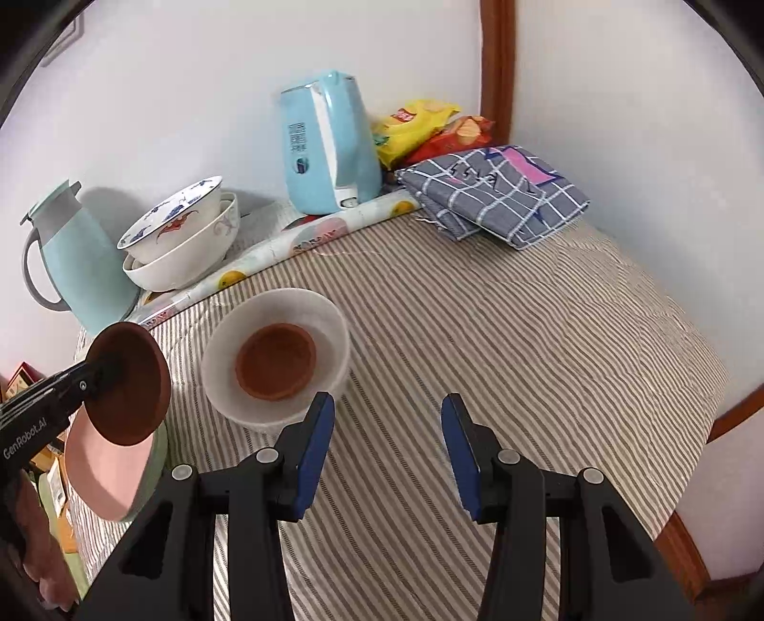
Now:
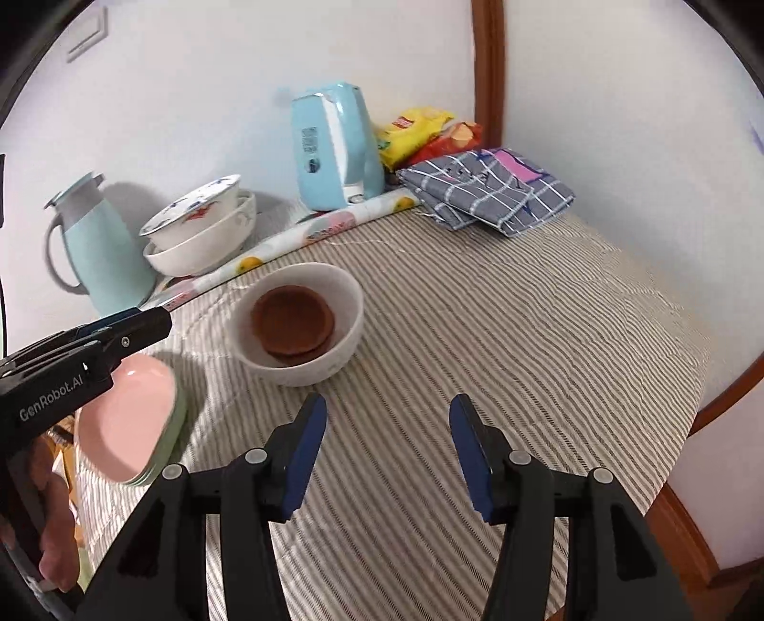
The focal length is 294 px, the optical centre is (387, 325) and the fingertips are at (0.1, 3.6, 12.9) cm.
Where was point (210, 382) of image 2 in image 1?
[190, 413]
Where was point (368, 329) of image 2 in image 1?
[357, 363]
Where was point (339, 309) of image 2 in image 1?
[328, 337]
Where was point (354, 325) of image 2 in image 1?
[343, 358]
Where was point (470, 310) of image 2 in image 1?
[473, 341]
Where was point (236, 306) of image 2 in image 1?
[217, 327]
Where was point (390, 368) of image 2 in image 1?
[382, 411]
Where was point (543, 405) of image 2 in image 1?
[547, 455]
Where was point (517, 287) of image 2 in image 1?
[526, 311]
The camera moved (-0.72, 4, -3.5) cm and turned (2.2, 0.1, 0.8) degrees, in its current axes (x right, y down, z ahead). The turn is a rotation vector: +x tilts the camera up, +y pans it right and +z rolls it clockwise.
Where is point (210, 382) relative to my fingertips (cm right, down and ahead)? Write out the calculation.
Match in image 1: (190, 413)
Lens distortion: too large to triangulate
Estimated depth ~ 26.5 cm
Right of the camera ~ -18.7 cm
Down from the camera ~ 6.1 cm
From the fingertips = (right, down, depth) - fingertips = (-18.7, 6.1, 26.5) - (0.1, 3.6, 12.9) = (-18.8, 2.5, 13.6) cm
Between the fingers? no
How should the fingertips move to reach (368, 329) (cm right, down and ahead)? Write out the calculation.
Match in image 1: (357, 363)
Lens distortion: small
Without the rotation = (357, 363) rotated by (-2.2, -0.1, -0.8) degrees = (357, 375)
Disparity in y = 375 - 329 = 46 px
Pixels from centre = 375 - 325 = 50 px
Depth = (focal length * move down - pixels from centre * move ahead) / disparity = (294 * 4 - 50 * (-3.5)) / 46 = (1176 - (-175)) / 46 = 1351 / 46 = 29.4 cm
Right of the camera = (x - centre x) * depth / focal length = (368 - 387) * 29.4 / 294 = -1.9 cm
Down from the camera = (y - centre y) * depth / focal length = (329 - 325) * 29.4 / 294 = 0.4 cm
From the fingertips = (right, down, depth) - fingertips = (-1.9, 0.4, 29.4) - (0.1, 3.6, 12.9) = (-2.0, -3.2, 16.5) cm
Between the fingers? no
